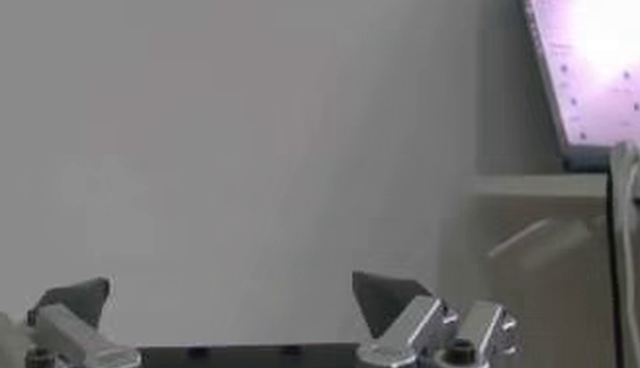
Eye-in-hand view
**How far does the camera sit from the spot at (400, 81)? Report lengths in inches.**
28.0 in

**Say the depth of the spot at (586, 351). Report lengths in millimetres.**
758 mm

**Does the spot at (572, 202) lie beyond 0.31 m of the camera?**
Yes

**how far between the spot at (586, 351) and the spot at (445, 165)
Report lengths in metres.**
0.249 m

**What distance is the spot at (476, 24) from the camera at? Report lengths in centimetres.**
75.3 cm

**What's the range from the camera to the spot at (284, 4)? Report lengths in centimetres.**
65.5 cm

